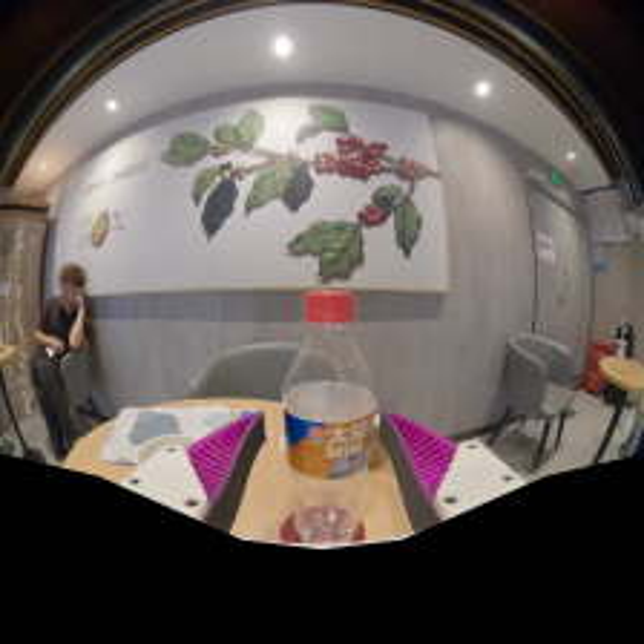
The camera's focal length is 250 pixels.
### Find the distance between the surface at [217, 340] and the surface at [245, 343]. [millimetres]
About 164 mm.

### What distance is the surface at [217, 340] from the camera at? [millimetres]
About 1273 mm.

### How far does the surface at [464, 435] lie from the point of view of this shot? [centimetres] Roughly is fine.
About 147 cm.

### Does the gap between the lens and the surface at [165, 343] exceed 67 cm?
Yes.

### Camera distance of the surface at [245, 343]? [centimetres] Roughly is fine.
About 128 cm.

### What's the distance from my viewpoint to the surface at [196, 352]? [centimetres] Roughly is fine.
About 127 cm.

